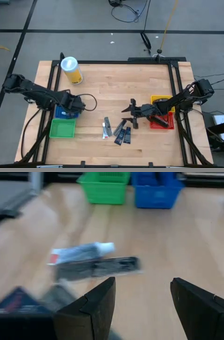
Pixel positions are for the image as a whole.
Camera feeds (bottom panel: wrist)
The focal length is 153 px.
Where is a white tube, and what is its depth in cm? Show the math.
Pixel: (81, 252)
Edge pixels: (51, 257), (115, 247)
Apparent size = √((115 − 51)² + (257 − 247)²) = 65 px
True size ≈ 10.4 cm
Depth = focal length × true size / apparent size = 153 × 10.4 / 65 = 24.5 cm
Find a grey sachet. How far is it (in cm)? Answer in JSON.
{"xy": [97, 266], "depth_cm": 22.8}
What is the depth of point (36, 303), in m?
0.184
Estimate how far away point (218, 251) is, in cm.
25.9
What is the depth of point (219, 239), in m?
0.285
